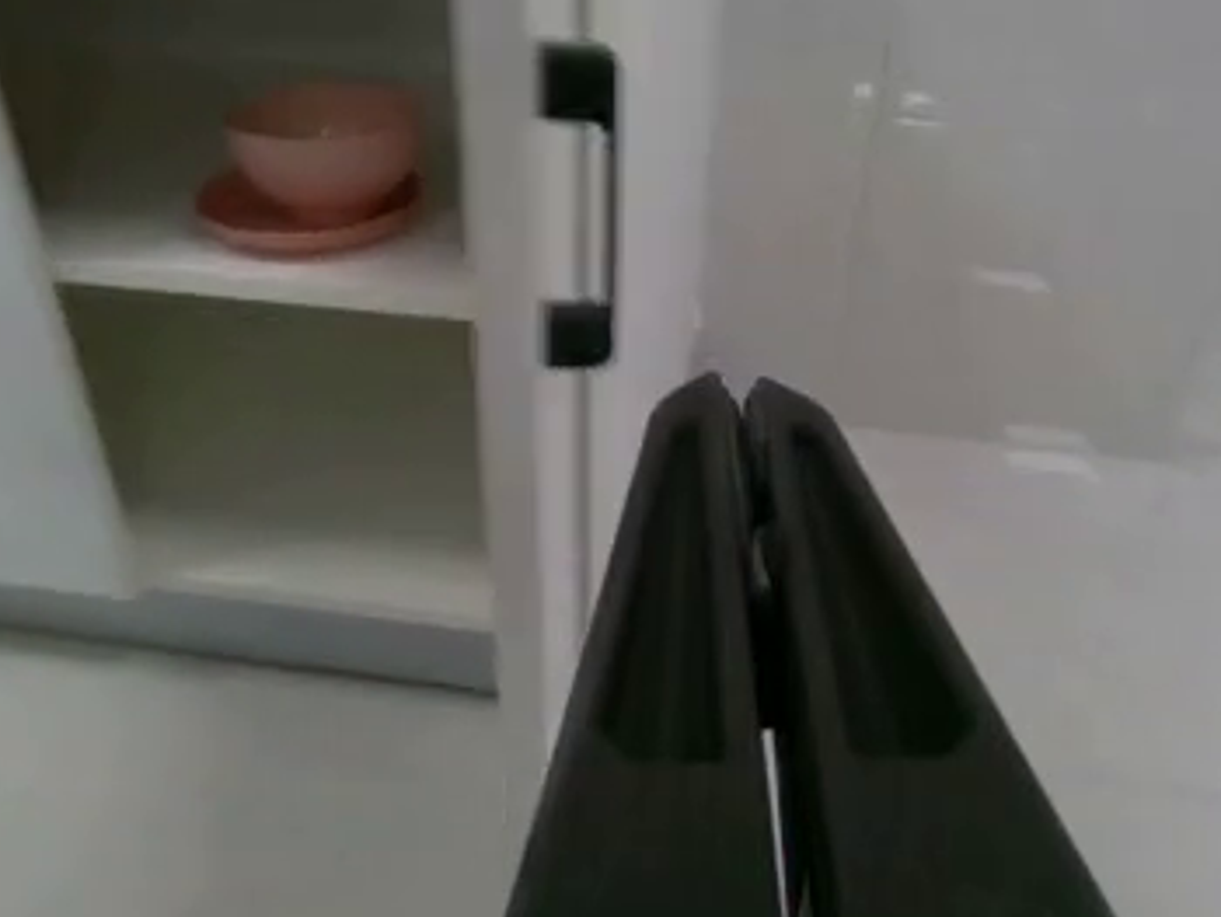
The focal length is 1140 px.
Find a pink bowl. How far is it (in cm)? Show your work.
Position in the image: (326, 144)
Opposite edges: (231, 153), (416, 153)
Apparent span = 416 - 231 = 185 px
Real span: about 13.0 cm
Distance from the camera = focal length * real span / apparent span = 1140 * 13.0 / 185 = 80.1 cm
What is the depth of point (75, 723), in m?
0.957
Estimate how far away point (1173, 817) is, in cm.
92.3
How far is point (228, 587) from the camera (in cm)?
92.6
